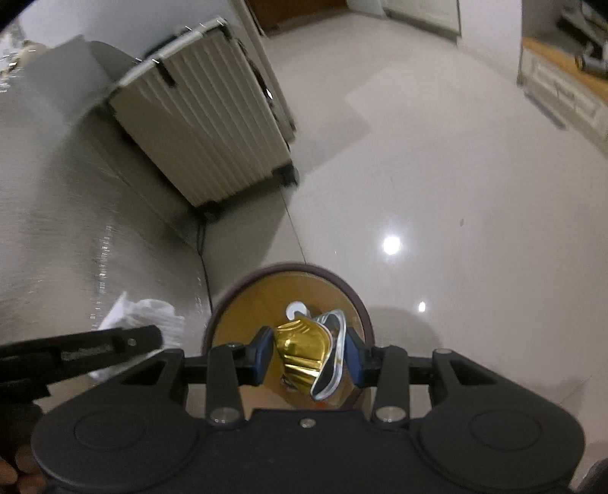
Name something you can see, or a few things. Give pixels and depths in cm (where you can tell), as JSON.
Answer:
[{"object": "white bottle cap", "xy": [295, 310]}, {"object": "crushed gold foil wrapper", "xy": [304, 352], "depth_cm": 13.2}]

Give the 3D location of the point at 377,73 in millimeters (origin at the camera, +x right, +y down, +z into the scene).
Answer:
(312, -883, 1070)

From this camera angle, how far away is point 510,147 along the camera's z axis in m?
0.688

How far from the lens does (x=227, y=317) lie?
1.384ft

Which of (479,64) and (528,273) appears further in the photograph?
(479,64)

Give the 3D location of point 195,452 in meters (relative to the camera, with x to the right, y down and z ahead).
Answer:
(-0.022, 0.036, 0.043)

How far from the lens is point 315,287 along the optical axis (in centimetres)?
41.7

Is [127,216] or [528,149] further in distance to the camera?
[528,149]

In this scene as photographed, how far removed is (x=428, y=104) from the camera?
0.878 metres

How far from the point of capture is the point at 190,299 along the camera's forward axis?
2.040ft

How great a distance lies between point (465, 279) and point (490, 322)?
0.114 m

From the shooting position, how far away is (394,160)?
2.577ft

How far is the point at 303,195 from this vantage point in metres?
0.820

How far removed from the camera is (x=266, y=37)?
192.7cm

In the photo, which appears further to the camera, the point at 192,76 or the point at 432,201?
the point at 432,201

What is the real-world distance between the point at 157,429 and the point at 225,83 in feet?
2.249

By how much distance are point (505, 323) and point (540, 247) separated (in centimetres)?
23.3

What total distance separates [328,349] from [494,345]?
0.537 meters
